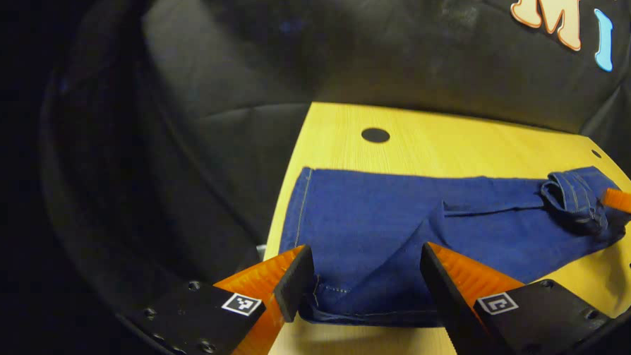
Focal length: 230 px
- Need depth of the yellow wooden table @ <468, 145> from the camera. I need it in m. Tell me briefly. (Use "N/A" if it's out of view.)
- About 0.369m.
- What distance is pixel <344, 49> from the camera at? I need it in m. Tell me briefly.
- 0.387m.
